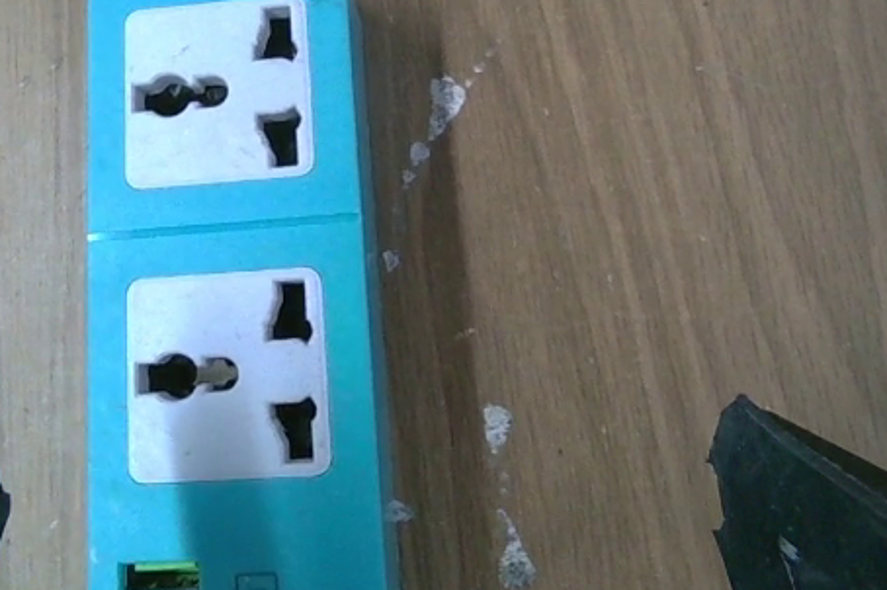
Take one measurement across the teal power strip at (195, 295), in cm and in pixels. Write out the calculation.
True size ≈ 4.9 cm
Edges: (88, 295), (376, 295)
Size in the image = 376 - 88 = 288 px
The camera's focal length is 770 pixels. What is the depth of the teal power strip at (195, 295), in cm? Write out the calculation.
Distance from the camera = focal length × true size / size in the image = 770 × 4.9 / 288 = 13.1 cm
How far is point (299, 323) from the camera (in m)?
0.131
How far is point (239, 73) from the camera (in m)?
0.136
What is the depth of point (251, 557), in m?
0.121
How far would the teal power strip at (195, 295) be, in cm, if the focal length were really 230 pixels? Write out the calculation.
Distance from the camera = focal length × true size / size in the image = 230 × 4.9 / 288 = 3.9 cm
